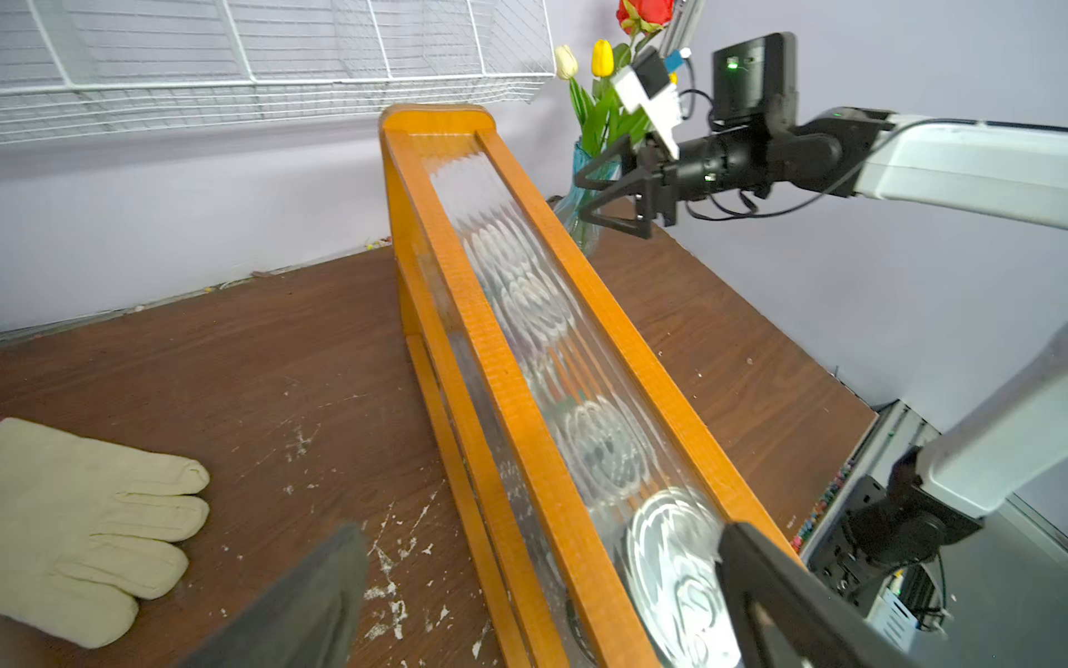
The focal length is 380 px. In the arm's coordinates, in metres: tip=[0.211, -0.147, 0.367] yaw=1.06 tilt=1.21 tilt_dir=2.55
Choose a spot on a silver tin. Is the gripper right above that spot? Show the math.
Silver tin: at (673, 534)
Going straight down, the gripper lands at: (467, 652)
Offset right in the picture ~ 0.083 m
Offset up in the picture ~ 0.027 m
Picture right, in the arm's axes = (cos(yaw), sin(yaw)) = (cos(1.06), sin(1.06)) = (0.489, 0.872)
Picture up, in the arm's axes = (-sin(yaw), cos(yaw)) = (-0.872, 0.489)
Move = offset right * picture right + offset up * picture up = 0.083 * (0.489, 0.872) + 0.027 * (-0.872, 0.489) = (0.017, 0.086) m
New position = tip + move = (0.211, -0.147) + (0.017, 0.086) = (0.228, -0.061) m
Distance to move = sqrt(0.017**2 + 0.086**2) = 0.088 m
Lined up (within 0.02 m)? 0.088 >= 0.02, so no
